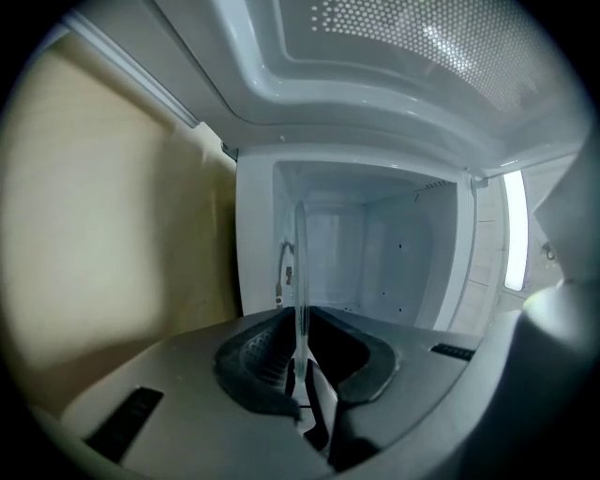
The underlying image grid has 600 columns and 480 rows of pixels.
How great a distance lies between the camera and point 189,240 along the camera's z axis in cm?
9.0

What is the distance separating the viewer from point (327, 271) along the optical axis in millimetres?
388

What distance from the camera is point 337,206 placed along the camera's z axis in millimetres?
347

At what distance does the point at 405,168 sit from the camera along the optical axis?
0.094 m

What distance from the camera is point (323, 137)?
0.079 metres

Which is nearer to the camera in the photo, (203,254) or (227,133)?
(227,133)

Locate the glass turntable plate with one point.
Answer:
(300, 273)

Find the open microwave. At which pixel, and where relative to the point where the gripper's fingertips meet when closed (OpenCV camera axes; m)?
(375, 254), offset (0.174, -0.019, 0.205)

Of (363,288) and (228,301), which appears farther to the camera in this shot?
(363,288)

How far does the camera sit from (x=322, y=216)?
365 millimetres

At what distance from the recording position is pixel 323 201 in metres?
0.315

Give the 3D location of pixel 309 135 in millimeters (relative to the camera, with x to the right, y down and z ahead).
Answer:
(7, -67, 78)

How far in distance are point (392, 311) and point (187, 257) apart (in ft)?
1.054

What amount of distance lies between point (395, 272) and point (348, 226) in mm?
170

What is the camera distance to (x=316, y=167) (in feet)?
0.371

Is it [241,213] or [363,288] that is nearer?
[241,213]

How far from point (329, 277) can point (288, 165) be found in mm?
343

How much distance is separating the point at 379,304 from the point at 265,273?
0.289m

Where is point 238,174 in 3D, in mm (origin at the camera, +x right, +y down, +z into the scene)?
(-47, -51, 99)
